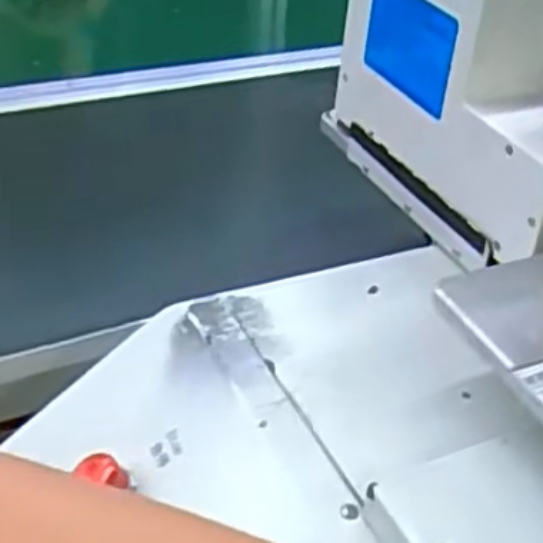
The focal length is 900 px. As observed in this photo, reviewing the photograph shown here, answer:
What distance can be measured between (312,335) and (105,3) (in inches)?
29.86

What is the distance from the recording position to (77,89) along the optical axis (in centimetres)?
81.1

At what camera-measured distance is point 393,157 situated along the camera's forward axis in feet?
1.788

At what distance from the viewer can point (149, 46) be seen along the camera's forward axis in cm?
117.0

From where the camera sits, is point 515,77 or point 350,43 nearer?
point 515,77

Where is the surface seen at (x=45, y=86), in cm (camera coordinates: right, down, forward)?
(-20.2, -16.5, 80.8)

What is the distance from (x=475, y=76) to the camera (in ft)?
1.556

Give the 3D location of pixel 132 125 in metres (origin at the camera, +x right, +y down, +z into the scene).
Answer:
(-0.120, -0.126, 0.778)

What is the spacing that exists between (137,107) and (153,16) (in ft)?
1.265

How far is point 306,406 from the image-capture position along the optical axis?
41.0cm

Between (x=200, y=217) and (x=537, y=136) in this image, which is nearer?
(x=537, y=136)

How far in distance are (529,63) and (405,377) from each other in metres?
0.188

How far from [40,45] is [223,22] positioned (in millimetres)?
252

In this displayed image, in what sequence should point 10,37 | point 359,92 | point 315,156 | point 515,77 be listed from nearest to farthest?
point 515,77 < point 359,92 < point 315,156 < point 10,37

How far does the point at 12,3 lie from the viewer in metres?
1.048

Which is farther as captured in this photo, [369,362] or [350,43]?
[350,43]

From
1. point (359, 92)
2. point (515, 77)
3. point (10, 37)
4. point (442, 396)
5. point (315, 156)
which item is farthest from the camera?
point (10, 37)

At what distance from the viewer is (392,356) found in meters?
0.439

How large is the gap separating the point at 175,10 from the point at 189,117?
1.356 feet

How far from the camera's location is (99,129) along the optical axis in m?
0.774

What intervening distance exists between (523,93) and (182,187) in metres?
0.367

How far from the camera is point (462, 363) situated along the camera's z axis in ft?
1.412

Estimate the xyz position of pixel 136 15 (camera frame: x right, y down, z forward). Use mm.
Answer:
(-169, -322, 1125)
